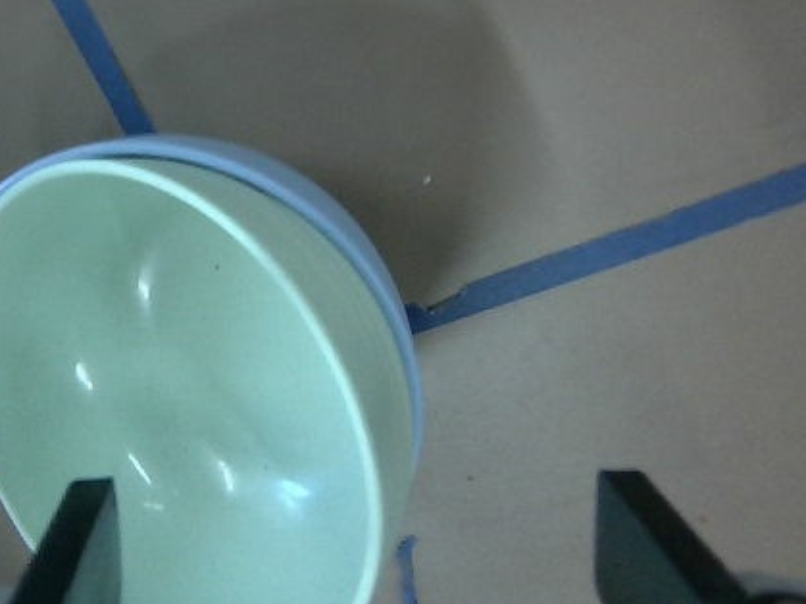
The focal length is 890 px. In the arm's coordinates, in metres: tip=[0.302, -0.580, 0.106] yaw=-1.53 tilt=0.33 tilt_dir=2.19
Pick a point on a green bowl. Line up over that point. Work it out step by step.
Green bowl: at (170, 339)
Where the gripper would land: (397, 366)
Gap right in the picture ≈ -0.080 m
Gap up in the picture ≈ -0.026 m (as if seen from straight overhead; perspective puts the point's pixel above the landing spot)
Picture right, in the arm's axes = (cos(yaw), sin(yaw)) = (cos(-1.53), sin(-1.53)) = (0.041, -0.999)
Picture up, in the arm's axes = (-sin(yaw), cos(yaw)) = (0.999, 0.041)
Move = gap right × picture right + gap up × picture up = -0.080 × (0.041, -0.999) + (-0.026) × (0.999, 0.041) = (-0.029, 0.079) m
Target = tip + move = (0.302, -0.580) + (-0.029, 0.079) = (0.273, -0.501) m
Distance to move = √((-0.029)² + 0.079²) = 0.084 m
Lined up before the move (within 0.02 m)? 0.084 ≥ 0.02, so no
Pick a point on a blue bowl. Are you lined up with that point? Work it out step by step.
Blue bowl: at (264, 172)
Where the gripper would land: (397, 366)
Gap right in the picture ≈ -0.037 m
Gap up in the picture ≈ 0.040 m
Picture right, in the arm's axes = (cos(yaw), sin(yaw)) = (cos(-1.53), sin(-1.53)) = (0.041, -0.999)
Picture up, in the arm's axes = (-sin(yaw), cos(yaw)) = (0.999, 0.041)
Move = gap right × picture right + gap up × picture up = -0.037 × (0.041, -0.999) + 0.040 × (0.999, 0.041) = (0.038, 0.039) m
Target = tip + move = (0.302, -0.580) + (0.038, 0.039) = (0.340, -0.541) m
Distance to move = √(0.038² + 0.039²) = 0.054 m
Lined up (within 0.02 m)? 0.054 ≥ 0.02, so no
